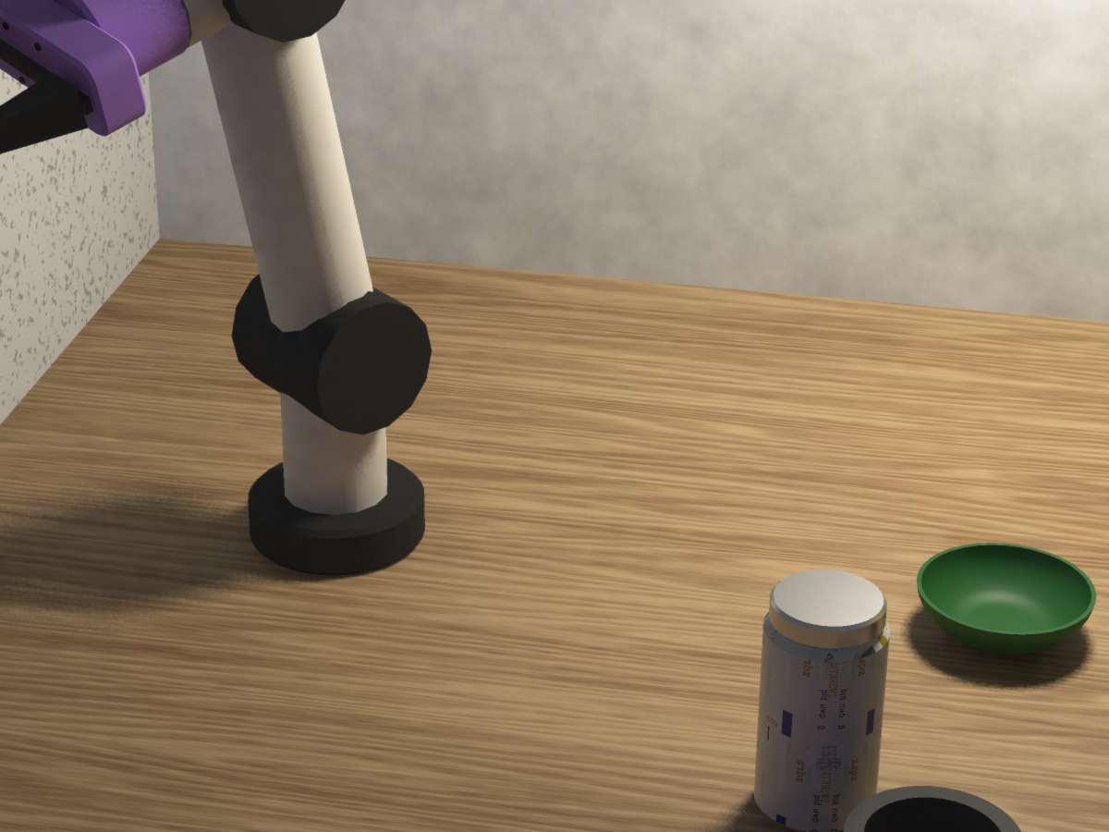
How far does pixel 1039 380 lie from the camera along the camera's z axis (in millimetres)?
1984

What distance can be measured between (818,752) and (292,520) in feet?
1.46

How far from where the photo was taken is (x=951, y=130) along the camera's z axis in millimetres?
2034

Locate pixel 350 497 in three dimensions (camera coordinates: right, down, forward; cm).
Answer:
(-13.7, 5.5, 171.0)

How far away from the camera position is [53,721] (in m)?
1.55

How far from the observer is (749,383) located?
197.5cm

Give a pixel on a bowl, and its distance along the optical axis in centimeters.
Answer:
(1005, 596), 168.2 centimeters

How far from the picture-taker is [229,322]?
2066 mm

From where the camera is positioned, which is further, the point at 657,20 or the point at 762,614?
the point at 657,20

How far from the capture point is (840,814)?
4.740 feet

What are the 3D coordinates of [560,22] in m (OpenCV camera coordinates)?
(0.005, -0.319, 2.058)

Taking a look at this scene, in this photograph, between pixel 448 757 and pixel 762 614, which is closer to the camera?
pixel 448 757

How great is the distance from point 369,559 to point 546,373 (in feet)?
1.08

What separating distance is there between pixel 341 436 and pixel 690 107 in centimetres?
52.9

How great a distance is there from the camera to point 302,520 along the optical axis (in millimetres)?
1704

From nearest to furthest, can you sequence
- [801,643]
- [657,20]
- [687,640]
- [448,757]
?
[801,643], [448,757], [687,640], [657,20]

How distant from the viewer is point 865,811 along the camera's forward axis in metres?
1.40

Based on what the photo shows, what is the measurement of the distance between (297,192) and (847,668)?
0.47m
